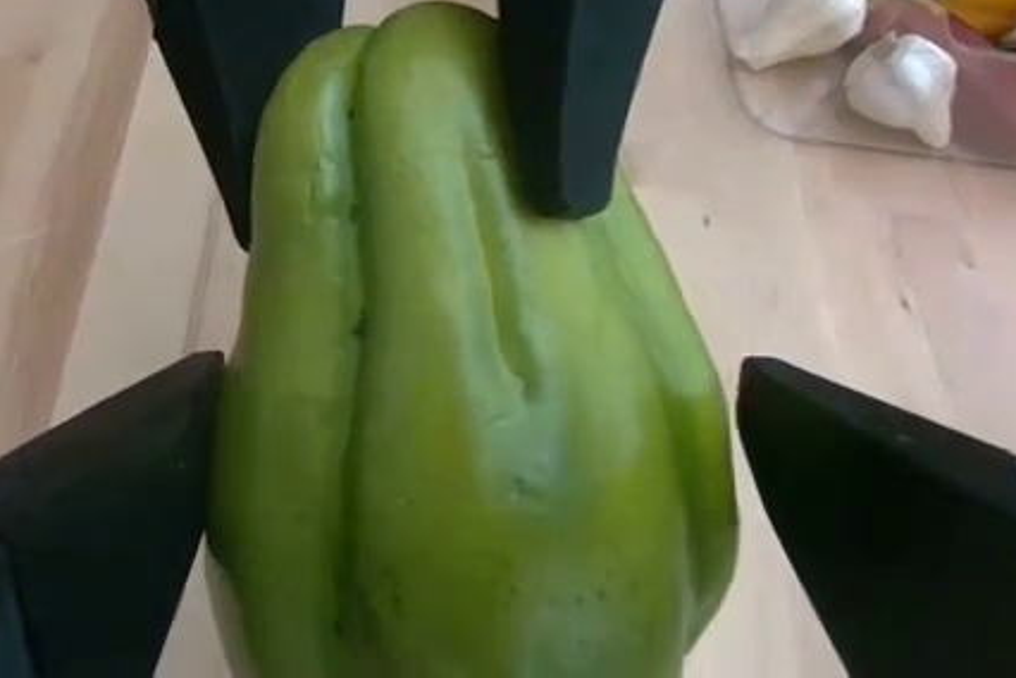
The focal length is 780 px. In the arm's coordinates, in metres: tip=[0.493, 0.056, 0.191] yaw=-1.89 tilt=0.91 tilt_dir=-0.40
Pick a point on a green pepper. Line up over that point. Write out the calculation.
Green pepper: pixel (475, 514)
Where the gripper would land: (499, 382)
Gap right in the image ≈ -0.007 m
Gap up in the image ≈ -0.022 m
Image right, in the arm's axes = (cos(yaw), sin(yaw)) = (cos(-1.89), sin(-1.89)) = (-0.314, -0.949)
Image up, in the arm's axes = (-sin(yaw), cos(yaw)) = (0.949, -0.314)
Move = gap right × image right + gap up × image up = -0.007 × (-0.314, -0.949) + (-0.022) × (0.949, -0.314) = (-0.019, 0.014) m
Goal = tip + move = (0.493, 0.056) + (-0.019, 0.014) = (0.474, 0.070) m
Distance to move = √((-0.019)² + 0.014²) = 0.024 m
Lined up already (within 0.02 m)? 0.024 ≥ 0.02, so no
